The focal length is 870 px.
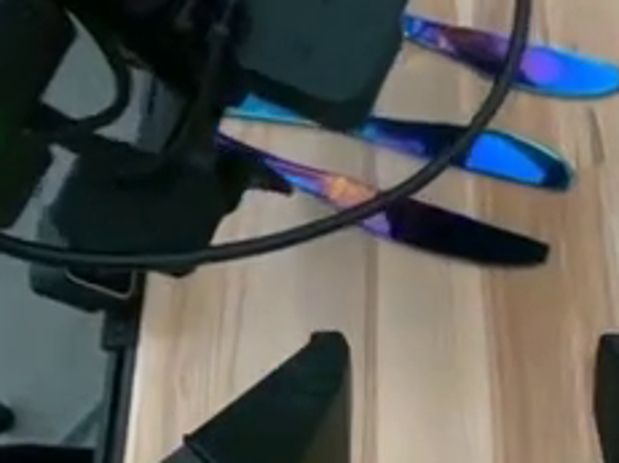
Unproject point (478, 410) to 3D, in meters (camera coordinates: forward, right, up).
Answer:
(0.332, 0.065, -0.069)

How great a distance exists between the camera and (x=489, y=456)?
1.058 ft

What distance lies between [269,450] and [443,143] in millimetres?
323

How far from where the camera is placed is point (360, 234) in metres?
0.395

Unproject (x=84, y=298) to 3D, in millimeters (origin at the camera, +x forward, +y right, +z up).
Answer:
(440, -109, -33)

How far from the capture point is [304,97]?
0.267m

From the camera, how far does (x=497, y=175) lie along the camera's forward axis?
1.194 ft

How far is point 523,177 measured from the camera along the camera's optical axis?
355mm

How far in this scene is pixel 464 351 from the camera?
344mm

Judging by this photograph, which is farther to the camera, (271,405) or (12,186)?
(12,186)

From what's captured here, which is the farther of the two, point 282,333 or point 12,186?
point 282,333

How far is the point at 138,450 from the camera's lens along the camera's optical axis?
42.5cm

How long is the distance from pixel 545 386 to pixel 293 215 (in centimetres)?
15.4

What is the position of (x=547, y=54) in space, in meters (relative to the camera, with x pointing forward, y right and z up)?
(0.368, 0.104, 0.077)

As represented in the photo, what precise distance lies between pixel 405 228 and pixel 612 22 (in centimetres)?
12.5

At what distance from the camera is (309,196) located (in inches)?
16.48

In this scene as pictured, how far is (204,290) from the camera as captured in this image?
43.7cm

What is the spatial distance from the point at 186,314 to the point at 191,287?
14 millimetres

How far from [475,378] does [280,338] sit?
0.330 ft

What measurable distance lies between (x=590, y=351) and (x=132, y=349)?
0.779 ft

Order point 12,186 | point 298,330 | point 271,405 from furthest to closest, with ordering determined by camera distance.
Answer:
point 298,330 > point 12,186 > point 271,405

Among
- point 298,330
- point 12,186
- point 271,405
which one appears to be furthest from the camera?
point 298,330
